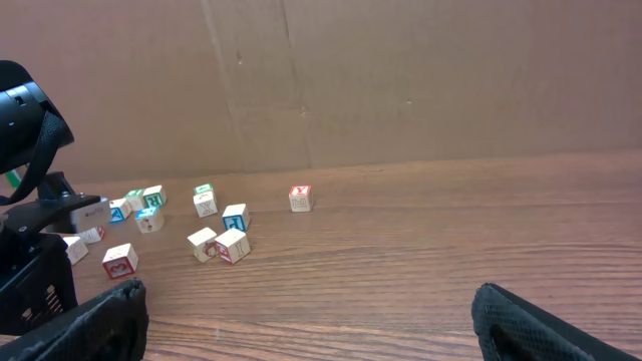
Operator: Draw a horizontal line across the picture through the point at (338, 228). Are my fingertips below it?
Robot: Yes.
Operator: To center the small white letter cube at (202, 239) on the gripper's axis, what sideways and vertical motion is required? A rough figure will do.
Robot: Move the gripper 155 mm to the left and 178 mm down.
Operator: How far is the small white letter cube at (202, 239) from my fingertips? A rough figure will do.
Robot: Distance is 368 mm.
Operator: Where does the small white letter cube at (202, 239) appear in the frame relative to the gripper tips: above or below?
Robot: In the frame, the small white letter cube at (202, 239) is above the gripper tips.
